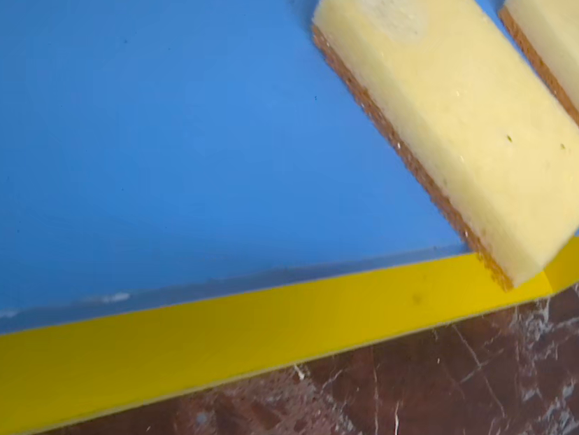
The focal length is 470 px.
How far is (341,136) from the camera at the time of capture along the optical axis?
0.16 m

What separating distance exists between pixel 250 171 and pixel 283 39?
0.06 metres

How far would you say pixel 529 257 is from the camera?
136mm

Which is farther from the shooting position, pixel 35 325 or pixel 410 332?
pixel 410 332

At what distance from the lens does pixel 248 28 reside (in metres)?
0.18

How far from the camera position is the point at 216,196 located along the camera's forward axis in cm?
14.5

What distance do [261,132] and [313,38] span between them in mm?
48

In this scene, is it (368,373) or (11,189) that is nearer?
(11,189)

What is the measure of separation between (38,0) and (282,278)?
4.06 inches

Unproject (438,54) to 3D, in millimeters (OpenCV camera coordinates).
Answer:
(54, -55, 163)

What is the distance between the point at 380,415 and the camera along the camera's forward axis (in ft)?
0.89

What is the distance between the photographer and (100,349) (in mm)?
251

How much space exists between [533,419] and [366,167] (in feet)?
0.76

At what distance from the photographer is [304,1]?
0.623 ft

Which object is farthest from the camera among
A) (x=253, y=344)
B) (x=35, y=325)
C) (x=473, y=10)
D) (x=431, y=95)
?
(x=253, y=344)

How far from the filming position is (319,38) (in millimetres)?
173

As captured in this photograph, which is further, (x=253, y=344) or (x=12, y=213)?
(x=253, y=344)

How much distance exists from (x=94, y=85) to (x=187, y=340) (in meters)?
0.14

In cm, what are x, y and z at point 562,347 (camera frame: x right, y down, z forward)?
(20.2, 9.3, 31.4)

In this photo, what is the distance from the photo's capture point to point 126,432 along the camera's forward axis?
24.8cm

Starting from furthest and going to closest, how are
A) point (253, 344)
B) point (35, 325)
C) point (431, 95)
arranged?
point (253, 344) > point (431, 95) > point (35, 325)

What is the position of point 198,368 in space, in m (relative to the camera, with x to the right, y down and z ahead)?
(-0.040, 0.069, 0.253)

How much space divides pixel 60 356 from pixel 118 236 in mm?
136
